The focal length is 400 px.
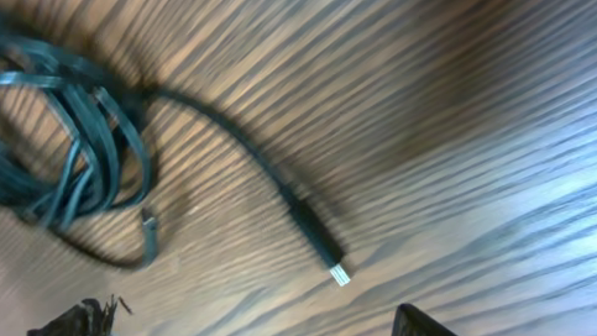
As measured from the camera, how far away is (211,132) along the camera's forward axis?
14.2 centimetres

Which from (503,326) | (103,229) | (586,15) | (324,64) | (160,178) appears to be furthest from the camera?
(103,229)

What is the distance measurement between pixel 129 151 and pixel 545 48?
0.14 metres

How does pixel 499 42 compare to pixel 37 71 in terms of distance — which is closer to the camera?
pixel 499 42

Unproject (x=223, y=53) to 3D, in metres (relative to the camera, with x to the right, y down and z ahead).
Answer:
(-0.024, -0.036, 0.124)

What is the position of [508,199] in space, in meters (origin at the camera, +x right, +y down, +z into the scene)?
(0.057, 0.009, 0.115)

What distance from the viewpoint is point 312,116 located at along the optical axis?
12.5 centimetres

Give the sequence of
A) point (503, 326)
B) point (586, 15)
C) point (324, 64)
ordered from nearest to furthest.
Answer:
point (586, 15) < point (324, 64) < point (503, 326)

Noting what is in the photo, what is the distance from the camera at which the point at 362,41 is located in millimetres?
108

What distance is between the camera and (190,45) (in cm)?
12.7

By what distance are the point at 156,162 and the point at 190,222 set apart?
1.22 inches

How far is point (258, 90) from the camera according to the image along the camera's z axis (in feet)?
0.41

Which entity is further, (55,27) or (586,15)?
(55,27)

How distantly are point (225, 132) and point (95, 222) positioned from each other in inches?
4.40

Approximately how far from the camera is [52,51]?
135mm

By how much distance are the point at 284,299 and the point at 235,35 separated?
0.370 feet

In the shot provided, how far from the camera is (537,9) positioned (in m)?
0.09

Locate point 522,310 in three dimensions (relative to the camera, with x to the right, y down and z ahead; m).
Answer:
(0.070, 0.045, 0.132)

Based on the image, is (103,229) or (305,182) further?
(103,229)

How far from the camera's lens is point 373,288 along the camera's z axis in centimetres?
15.1

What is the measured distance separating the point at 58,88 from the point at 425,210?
0.435 feet

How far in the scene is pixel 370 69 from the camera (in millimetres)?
111

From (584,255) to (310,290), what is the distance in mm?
92
